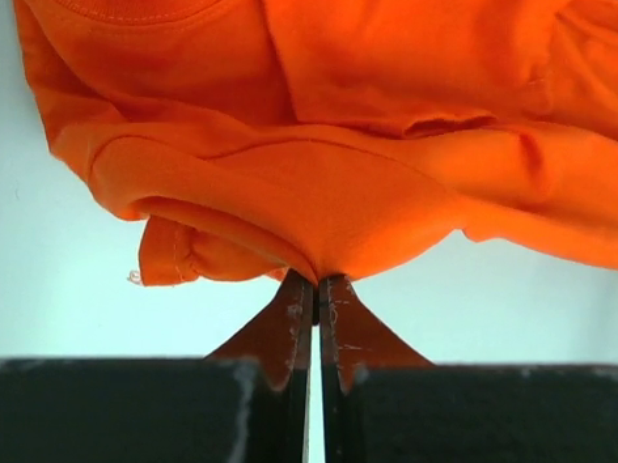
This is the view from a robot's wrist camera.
(1) If I'm looking through this camera, how far away is the spot at column 540, row 56, in mm? A rough figure will do.
Solution: 282 mm
(2) Quick sanity check: the spot at column 235, row 63 more than 400 mm out from the camera?
Solution: Nope
(3) camera to the spot at column 592, row 314 distance pls
Measure in mm. A rough figure will do.
Solution: 442 mm
(4) Which is closer: the spot at column 101, row 308, the spot at column 24, row 145?
Solution: The spot at column 24, row 145
(5) I'd like the distance from the camera to the spot at column 326, row 332. Measure in mm. A rough figure will do.
Solution: 94 mm
(6) Where along the depth axis is the spot at column 59, row 79, counting from the camera, in mm? A rough figure will do.
Solution: 198 mm
(7) How far would I have to move to get from the spot at column 59, row 79 to the spot at column 235, row 63 in a straight line, in mm? A rough figure will do.
Solution: 71 mm
